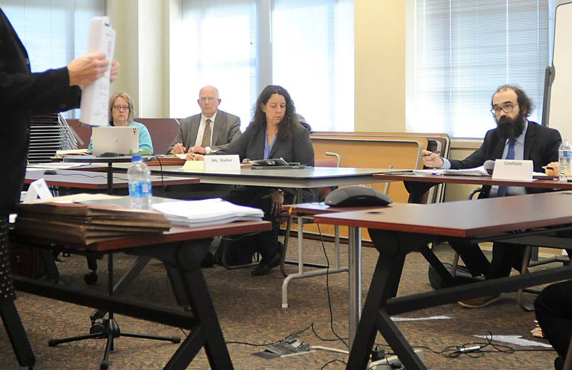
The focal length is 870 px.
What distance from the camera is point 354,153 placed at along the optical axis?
752 cm

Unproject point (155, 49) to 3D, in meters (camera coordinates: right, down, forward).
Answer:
(-1.53, -1.60, 10.22)

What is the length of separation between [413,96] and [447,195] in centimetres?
101

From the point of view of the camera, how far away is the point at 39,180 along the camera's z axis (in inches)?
117

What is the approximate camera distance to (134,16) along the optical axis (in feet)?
32.9

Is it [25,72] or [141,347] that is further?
[141,347]

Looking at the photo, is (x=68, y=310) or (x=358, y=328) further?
(x=68, y=310)

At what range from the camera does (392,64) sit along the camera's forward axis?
7659 millimetres

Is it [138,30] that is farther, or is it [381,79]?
[138,30]

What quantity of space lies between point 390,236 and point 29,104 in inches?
41.2

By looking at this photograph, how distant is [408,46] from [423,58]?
0.22 metres

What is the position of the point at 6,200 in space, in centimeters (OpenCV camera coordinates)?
(-68, 4, 214)

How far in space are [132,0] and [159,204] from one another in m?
8.03

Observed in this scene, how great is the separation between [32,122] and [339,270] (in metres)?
2.71

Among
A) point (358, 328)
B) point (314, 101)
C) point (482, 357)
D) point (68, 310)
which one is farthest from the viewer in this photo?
point (314, 101)

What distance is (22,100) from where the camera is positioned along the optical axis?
2.03 metres

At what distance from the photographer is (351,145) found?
754 centimetres

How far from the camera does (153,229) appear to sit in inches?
82.2

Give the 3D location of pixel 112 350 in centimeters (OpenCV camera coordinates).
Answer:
(-74, 70, 375)

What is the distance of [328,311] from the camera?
15.0 feet

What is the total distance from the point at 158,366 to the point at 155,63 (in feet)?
23.4

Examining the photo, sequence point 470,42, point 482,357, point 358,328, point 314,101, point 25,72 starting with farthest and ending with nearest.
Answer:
1. point 314,101
2. point 470,42
3. point 482,357
4. point 358,328
5. point 25,72

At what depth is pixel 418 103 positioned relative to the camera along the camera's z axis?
7.73 m
